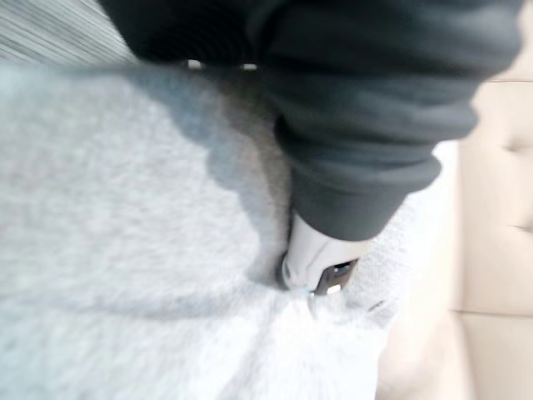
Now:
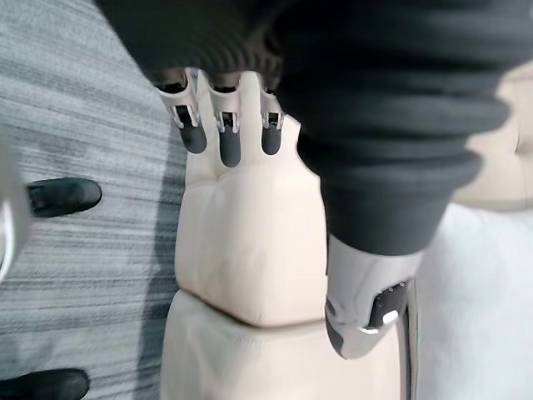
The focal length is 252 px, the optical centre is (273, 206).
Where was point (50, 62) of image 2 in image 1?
out of view
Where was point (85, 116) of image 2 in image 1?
out of view
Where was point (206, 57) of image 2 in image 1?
on the gripper
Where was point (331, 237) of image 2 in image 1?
on the gripper
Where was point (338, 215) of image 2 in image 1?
on the gripper
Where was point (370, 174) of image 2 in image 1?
on the gripper
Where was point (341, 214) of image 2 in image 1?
on the gripper
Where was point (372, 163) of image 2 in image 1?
on the gripper
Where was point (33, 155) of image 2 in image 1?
out of view
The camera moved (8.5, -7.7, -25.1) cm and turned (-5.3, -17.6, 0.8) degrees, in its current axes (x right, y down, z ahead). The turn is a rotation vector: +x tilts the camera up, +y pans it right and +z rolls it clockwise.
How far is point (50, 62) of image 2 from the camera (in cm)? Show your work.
Match in image 1: out of view, so can't triangulate
Estimated depth ~ 49.5 cm
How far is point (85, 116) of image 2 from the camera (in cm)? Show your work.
Match in image 1: out of view, so can't triangulate
Estimated depth ~ 52.1 cm
